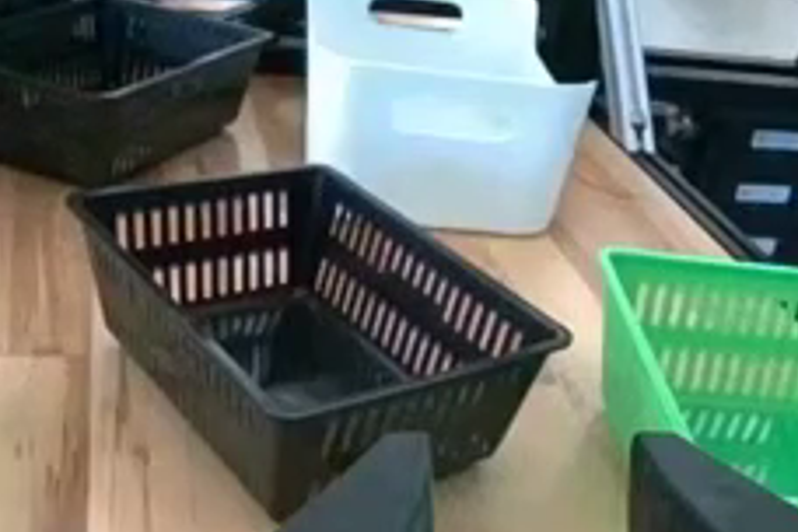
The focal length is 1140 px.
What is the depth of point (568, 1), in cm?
79.8
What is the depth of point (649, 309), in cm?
44.4
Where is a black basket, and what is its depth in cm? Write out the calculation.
Pixel: (320, 334)
Endpoints: (90, 192), (475, 460)
Span in the image = √((475 - 90)² + (460 - 192)²) = 469 px
Physical span ≈ 17.4 cm
Distance from the camera = focal length × physical span / span in the image = 1140 × 17.4 / 469 = 42.3 cm
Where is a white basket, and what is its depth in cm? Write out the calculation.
Pixel: (446, 124)
Endpoints: (309, 87), (583, 122)
Span in the image = √((583 - 309)² + (122 - 87)²) = 276 px
Physical span ≈ 13.5 cm
Distance from the camera = focal length × physical span / span in the image = 1140 × 13.5 / 276 = 55.8 cm
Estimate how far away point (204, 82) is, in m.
0.60
